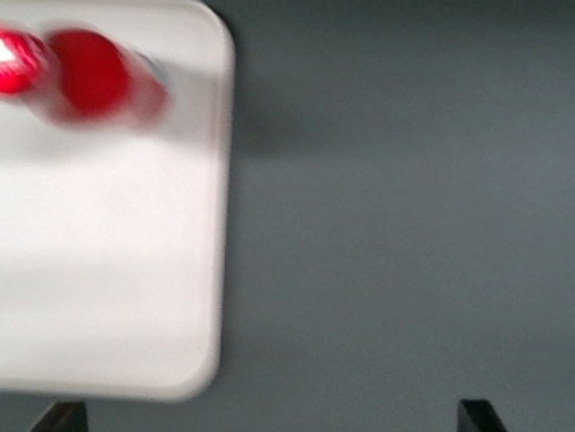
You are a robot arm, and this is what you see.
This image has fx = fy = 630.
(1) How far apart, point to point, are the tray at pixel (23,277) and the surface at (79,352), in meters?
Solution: Approx. 0.063 meters
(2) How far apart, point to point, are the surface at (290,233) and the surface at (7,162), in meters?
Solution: Approx. 0.196 meters
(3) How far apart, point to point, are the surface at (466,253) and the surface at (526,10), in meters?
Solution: Approx. 0.169 meters
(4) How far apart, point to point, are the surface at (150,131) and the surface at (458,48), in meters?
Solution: Approx. 0.214 meters
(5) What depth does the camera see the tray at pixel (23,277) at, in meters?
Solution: Approx. 0.431 meters
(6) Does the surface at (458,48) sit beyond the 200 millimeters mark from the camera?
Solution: Yep
